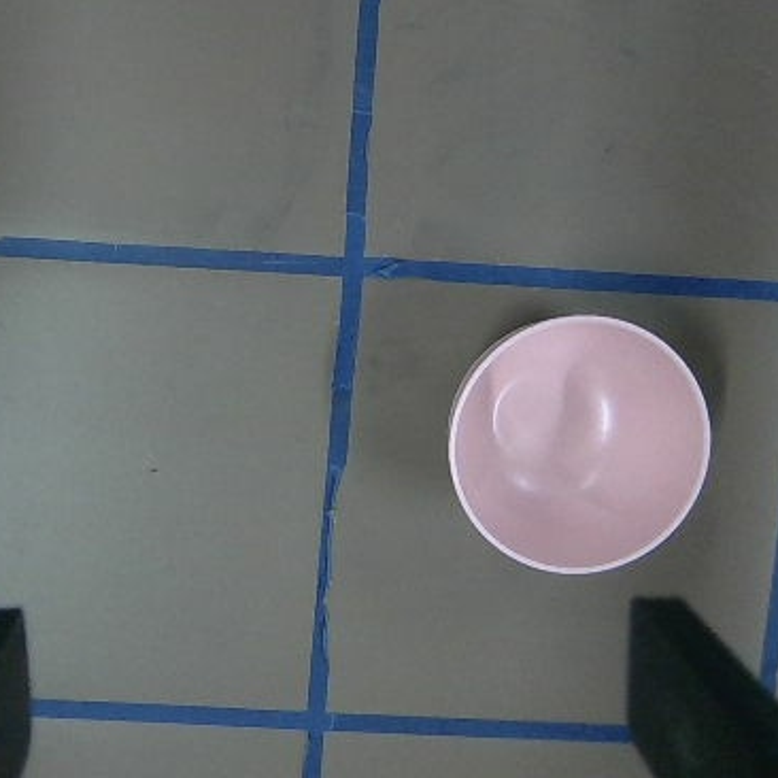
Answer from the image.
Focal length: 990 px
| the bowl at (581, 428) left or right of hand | Right. |
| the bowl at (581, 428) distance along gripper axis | 33.7 centimetres. |
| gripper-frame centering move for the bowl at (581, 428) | 15.3 centimetres right and 5.7 centimetres down. |
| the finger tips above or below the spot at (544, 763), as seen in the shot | Above. |
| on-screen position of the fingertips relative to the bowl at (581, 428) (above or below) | Below. |
